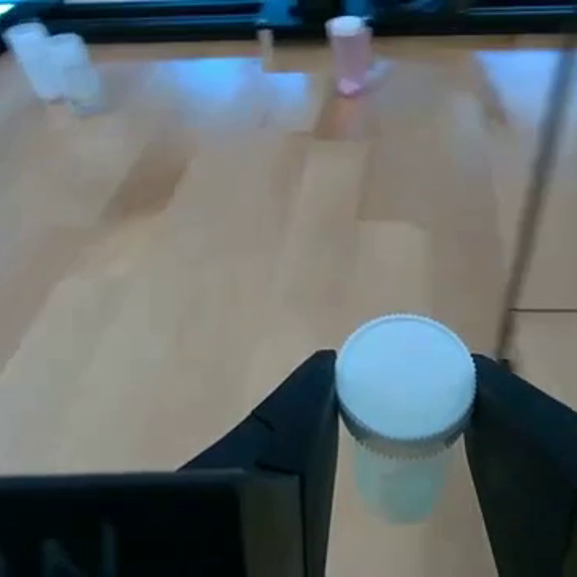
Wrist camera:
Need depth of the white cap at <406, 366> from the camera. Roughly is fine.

10 cm

